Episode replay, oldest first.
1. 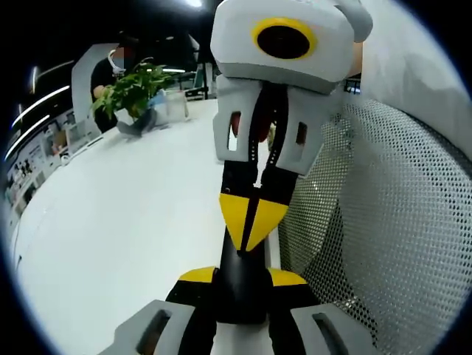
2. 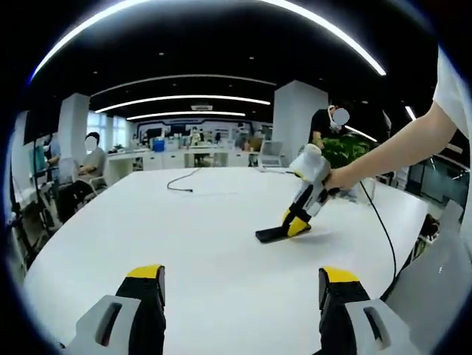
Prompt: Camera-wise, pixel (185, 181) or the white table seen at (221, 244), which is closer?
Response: the white table seen at (221, 244)

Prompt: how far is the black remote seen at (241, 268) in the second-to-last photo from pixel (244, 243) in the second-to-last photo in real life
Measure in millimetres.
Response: approx. 21 millimetres

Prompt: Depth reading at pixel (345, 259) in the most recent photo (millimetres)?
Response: approx. 261 millimetres

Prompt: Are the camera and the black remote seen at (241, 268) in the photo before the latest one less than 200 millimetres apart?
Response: yes

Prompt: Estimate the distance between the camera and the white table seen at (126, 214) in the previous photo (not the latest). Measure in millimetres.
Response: approx. 172 millimetres

